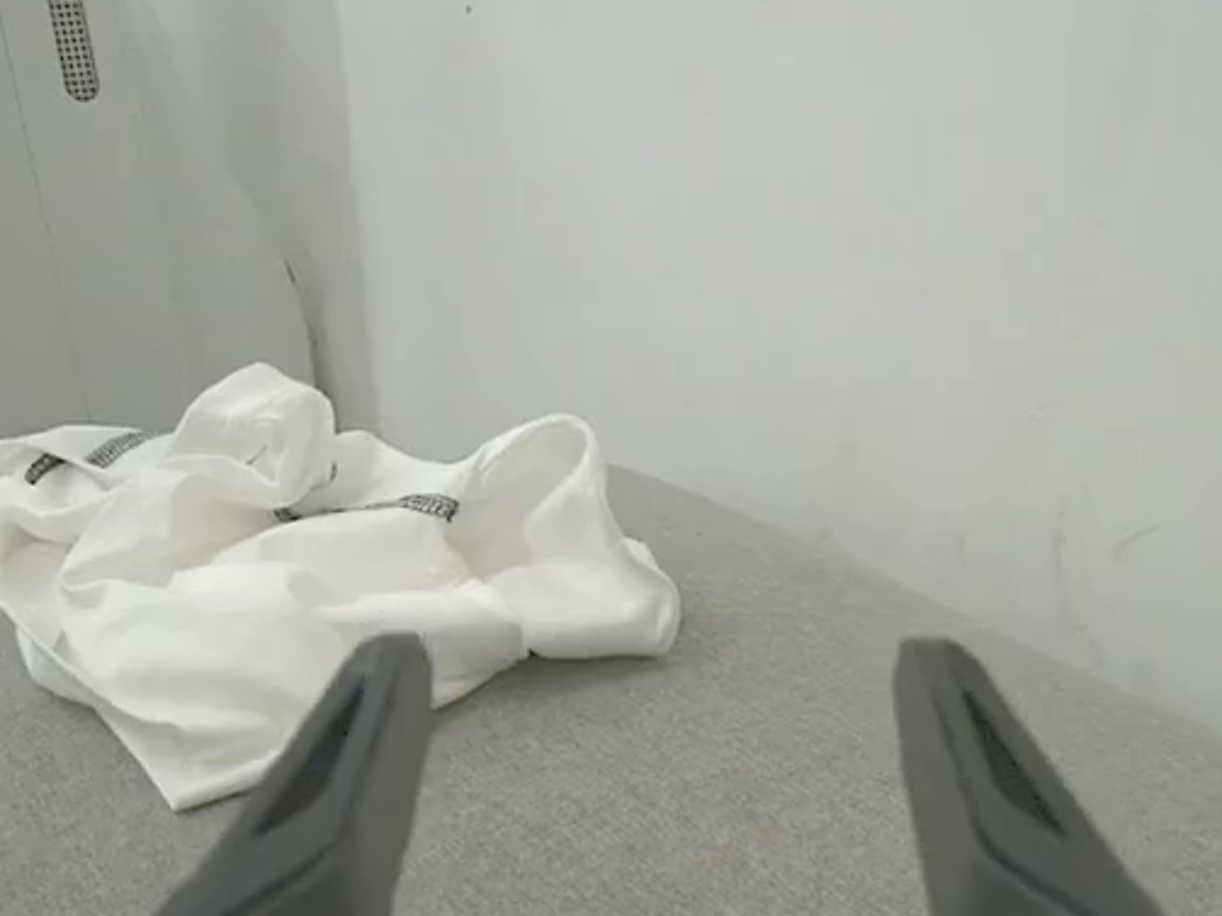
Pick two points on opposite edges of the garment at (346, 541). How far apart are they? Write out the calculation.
True size ≈ 19.8 cm
Edge pixels: (20, 648), (603, 458)
Size in the image = √((603 - 20)² + (648 - 458)²) = 613 px
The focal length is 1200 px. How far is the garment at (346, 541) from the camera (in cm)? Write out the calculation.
Depth = focal length × true size / size in the image = 1200 × 19.8 / 613 = 38.8 cm
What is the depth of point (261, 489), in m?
0.428
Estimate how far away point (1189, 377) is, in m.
0.532
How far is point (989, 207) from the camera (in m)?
0.584
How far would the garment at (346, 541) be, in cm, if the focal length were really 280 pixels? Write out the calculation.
Depth = focal length × true size / size in the image = 280 × 19.8 / 613 = 9.0 cm
